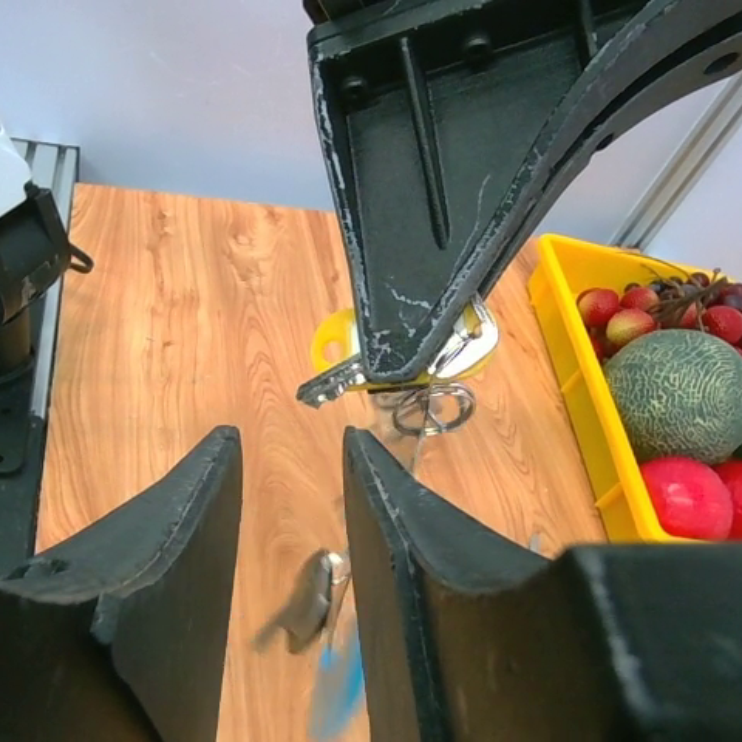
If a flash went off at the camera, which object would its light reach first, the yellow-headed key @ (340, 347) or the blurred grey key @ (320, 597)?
The yellow-headed key
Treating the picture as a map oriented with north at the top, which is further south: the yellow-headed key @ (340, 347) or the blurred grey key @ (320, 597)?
The blurred grey key
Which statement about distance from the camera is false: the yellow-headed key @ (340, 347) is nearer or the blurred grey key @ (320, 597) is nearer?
The blurred grey key is nearer
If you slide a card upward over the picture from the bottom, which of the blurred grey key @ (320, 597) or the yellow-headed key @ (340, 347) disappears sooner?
The blurred grey key
